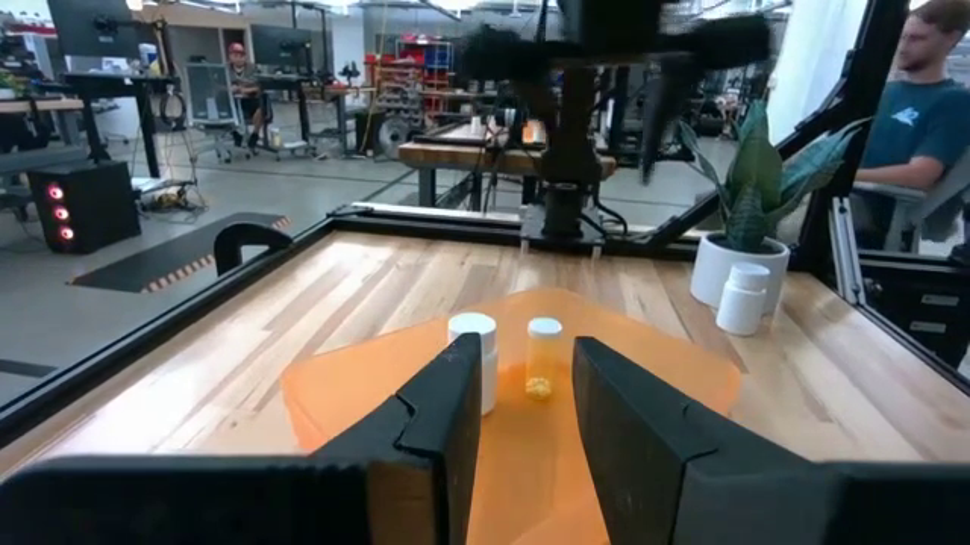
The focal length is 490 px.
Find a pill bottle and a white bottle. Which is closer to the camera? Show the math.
Pill bottle: at (543, 326), depth ≈ 39.2 cm
White bottle: at (746, 288), depth ≈ 51.3 cm
Comparison: 39.2 < 51.3
Closer to the camera: pill bottle
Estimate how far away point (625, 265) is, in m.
0.714
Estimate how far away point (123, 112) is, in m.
3.949
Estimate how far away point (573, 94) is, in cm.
62.5
